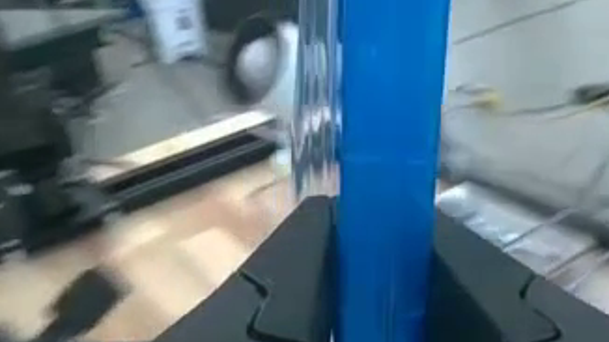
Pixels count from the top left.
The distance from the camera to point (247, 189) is 29 in.
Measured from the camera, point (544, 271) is 20 in away.
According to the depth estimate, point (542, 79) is 127 in from the camera.
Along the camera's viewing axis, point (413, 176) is 3 in out.
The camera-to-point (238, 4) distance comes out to 157 in.
